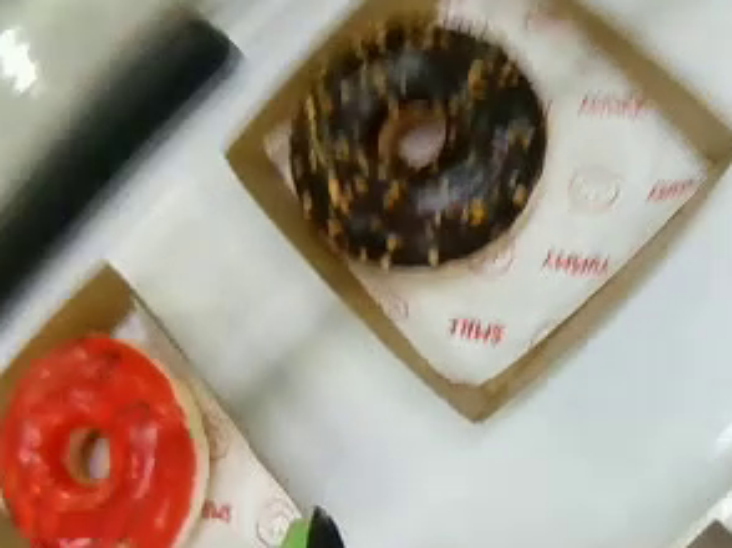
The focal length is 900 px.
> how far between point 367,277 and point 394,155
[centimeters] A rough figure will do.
4 centimeters
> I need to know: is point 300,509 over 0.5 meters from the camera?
no
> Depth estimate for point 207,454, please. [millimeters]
325 millimeters
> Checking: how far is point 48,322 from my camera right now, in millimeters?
345 millimeters
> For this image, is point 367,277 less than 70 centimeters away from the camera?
yes
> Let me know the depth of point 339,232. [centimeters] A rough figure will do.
31 centimeters
